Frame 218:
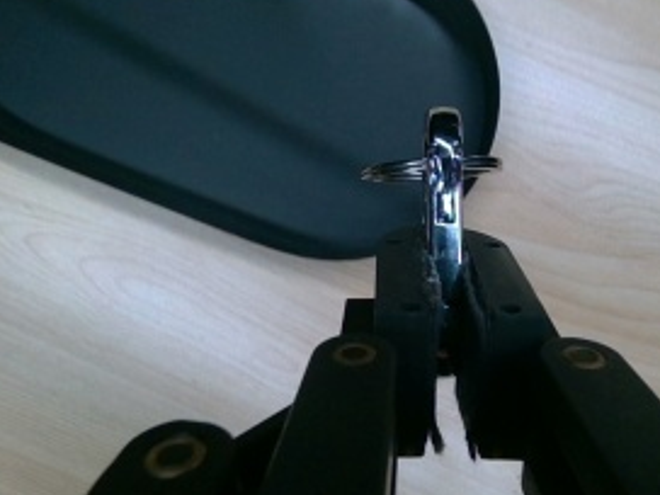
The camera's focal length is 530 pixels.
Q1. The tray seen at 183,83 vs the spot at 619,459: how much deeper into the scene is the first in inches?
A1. 9.0 inches.

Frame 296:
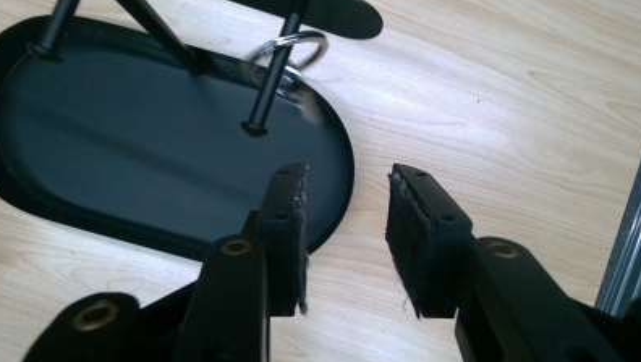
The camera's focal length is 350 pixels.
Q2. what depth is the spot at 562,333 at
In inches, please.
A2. 2.0 inches.

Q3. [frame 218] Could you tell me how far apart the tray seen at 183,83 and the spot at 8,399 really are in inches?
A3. 7.5 inches.

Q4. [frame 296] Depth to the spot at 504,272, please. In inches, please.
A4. 2.5 inches.

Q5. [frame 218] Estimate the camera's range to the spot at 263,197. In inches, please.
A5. 11.0 inches.

